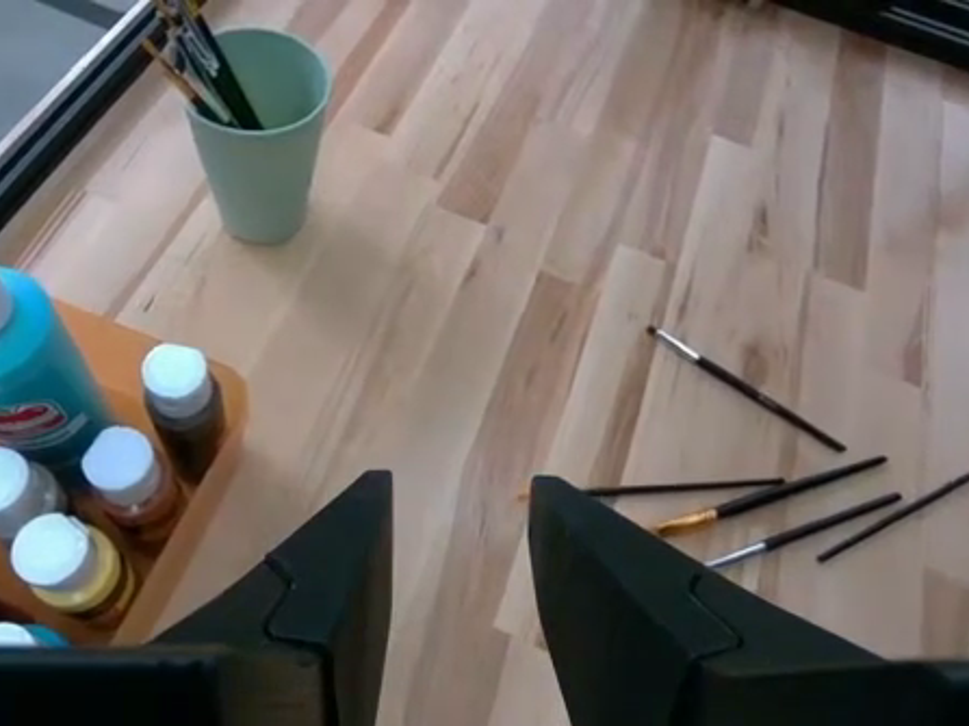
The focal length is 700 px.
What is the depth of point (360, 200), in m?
0.48
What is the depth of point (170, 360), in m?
0.29
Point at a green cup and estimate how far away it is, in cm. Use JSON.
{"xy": [259, 161], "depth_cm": 37.6}
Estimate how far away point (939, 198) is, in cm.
54.9
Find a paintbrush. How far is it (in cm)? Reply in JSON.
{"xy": [660, 334], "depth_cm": 45.5}
